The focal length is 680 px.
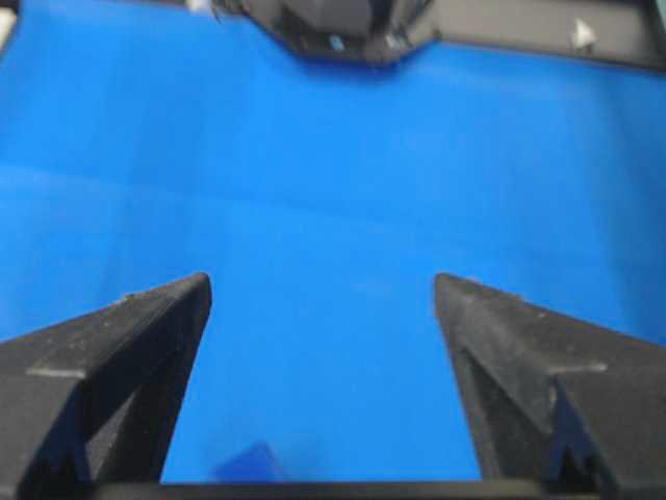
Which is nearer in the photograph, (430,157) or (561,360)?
(561,360)

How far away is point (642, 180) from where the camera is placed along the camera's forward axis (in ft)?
2.00

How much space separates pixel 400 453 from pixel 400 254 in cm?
16.0

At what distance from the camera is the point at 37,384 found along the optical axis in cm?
8.6

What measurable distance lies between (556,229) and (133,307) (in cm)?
49.8

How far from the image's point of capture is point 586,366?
0.09 m

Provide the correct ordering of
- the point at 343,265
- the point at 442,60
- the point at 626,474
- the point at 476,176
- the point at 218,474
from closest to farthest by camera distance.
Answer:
the point at 626,474 < the point at 218,474 < the point at 343,265 < the point at 476,176 < the point at 442,60

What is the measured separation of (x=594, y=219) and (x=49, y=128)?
46.6 cm

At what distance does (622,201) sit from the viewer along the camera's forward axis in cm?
59.1

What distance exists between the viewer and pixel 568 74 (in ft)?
2.24

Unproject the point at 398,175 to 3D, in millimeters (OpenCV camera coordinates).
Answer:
(59, -72, 581)

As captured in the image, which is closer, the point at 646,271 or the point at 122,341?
the point at 122,341

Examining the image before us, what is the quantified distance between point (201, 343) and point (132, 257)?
8.9 centimetres

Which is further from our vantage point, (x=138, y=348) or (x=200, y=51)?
(x=200, y=51)

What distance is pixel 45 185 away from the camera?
0.53m

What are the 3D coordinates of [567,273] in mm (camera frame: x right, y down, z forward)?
(191, 11, 540)

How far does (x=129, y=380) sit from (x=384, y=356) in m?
0.38

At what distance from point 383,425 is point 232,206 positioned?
0.21 metres

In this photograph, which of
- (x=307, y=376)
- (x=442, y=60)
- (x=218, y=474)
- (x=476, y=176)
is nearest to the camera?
(x=218, y=474)

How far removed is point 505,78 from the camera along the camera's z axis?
667 millimetres

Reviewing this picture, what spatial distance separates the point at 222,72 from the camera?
2.062 feet

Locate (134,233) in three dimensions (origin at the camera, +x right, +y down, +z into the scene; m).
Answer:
(-0.148, -0.019, 0.515)

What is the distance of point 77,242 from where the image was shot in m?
0.51
